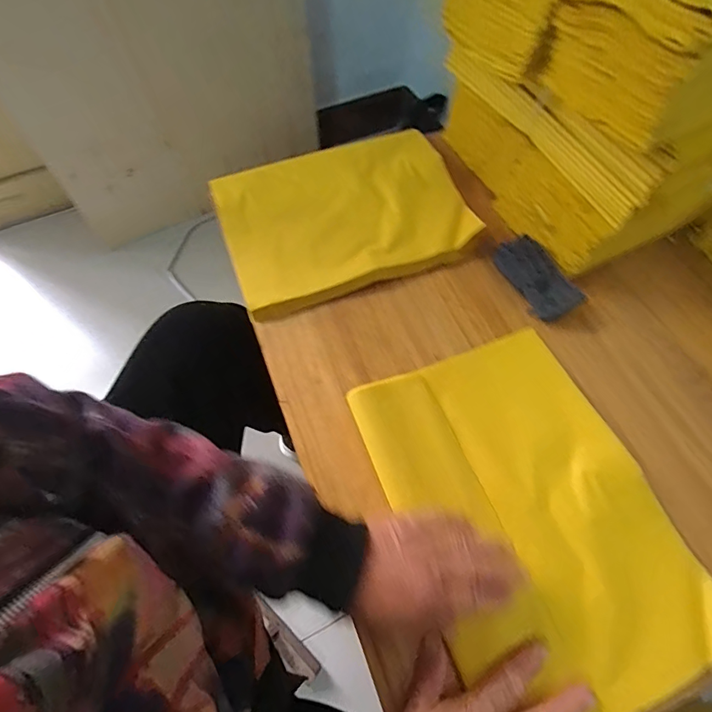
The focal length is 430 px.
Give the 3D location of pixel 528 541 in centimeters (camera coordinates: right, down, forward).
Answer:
(15.3, 16.4, 38.0)

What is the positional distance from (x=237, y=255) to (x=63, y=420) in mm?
303

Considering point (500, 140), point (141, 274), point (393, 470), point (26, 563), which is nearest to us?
point (26, 563)

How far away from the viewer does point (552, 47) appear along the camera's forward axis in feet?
1.304

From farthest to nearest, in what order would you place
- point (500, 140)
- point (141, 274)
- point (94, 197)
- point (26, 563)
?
point (141, 274) > point (94, 197) > point (500, 140) > point (26, 563)

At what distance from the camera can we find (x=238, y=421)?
0.610m

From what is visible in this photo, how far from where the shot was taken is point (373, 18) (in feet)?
3.452

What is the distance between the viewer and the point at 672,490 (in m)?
0.411

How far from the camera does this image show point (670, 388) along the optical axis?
1.473 ft

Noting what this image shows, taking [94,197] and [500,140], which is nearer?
[500,140]

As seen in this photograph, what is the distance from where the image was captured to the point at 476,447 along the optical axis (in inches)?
16.36

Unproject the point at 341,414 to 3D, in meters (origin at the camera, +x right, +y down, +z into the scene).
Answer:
(-0.015, 0.060, 0.434)

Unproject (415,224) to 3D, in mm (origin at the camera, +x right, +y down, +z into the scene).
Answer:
(72, -159, 520)

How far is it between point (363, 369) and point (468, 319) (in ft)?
0.440

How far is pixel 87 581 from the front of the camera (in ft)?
0.657

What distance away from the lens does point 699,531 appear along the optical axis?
15.56 inches

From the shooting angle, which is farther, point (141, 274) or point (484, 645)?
point (141, 274)

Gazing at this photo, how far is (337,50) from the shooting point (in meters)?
1.064

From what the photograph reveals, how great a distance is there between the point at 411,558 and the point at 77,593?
8.34 inches

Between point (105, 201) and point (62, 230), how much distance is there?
0.172m

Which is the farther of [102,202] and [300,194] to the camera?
[102,202]

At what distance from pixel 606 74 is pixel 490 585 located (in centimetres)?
42.9

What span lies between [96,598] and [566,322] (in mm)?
468
